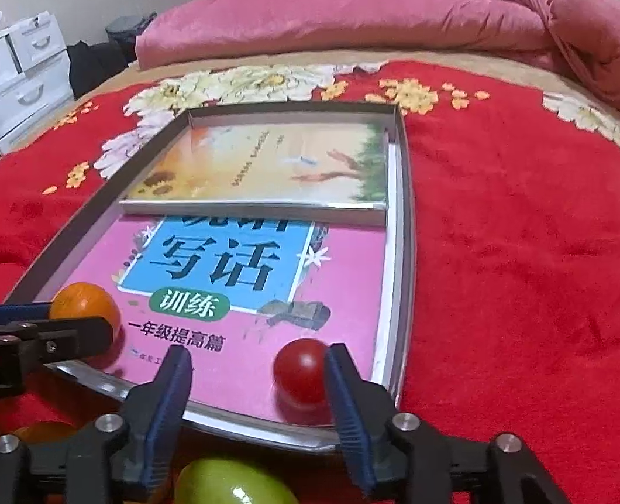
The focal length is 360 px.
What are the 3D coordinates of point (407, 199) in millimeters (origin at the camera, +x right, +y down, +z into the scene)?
(60, -31, 210)

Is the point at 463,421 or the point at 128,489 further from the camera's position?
the point at 463,421

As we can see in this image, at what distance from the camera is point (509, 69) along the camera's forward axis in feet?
1.61

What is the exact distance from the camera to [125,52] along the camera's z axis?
143.2cm

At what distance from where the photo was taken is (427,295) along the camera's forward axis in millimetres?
184

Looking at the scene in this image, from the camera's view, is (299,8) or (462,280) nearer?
(462,280)

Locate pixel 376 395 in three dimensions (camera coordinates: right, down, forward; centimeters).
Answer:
(1.9, 3.8, 9.0)

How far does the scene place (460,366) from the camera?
0.15 m

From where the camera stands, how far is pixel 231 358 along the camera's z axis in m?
0.17

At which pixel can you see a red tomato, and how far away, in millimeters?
(303, 371), 129 millimeters

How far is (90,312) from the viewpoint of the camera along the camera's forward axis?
0.511 ft

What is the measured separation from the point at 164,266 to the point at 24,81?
4.802ft

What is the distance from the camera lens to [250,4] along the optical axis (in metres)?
0.67

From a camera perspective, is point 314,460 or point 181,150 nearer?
point 314,460

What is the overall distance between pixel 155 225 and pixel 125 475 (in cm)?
22.0

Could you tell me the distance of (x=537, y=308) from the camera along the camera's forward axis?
17.0 cm

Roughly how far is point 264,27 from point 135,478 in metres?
0.75

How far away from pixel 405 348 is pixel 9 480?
0.13 metres

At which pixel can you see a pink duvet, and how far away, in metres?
[381, 14], 0.565 metres
